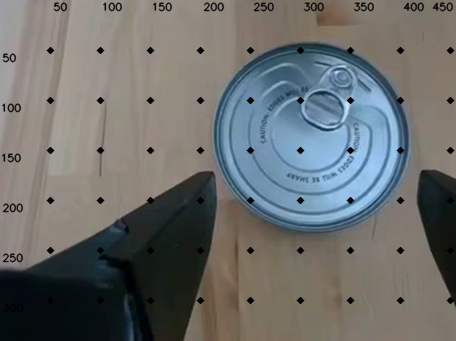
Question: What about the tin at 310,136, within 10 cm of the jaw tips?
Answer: Yes.

